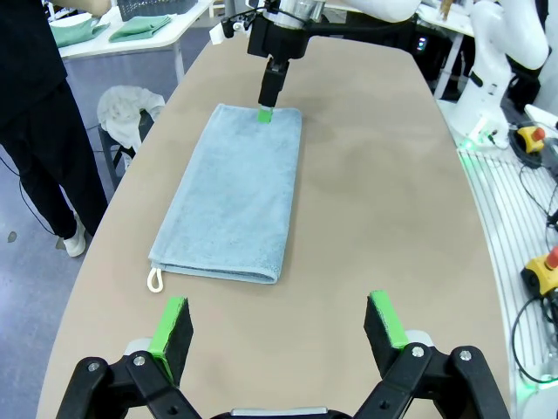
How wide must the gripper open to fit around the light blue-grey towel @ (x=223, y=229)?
17.2 centimetres
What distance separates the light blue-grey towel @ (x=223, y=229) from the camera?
42.9 centimetres
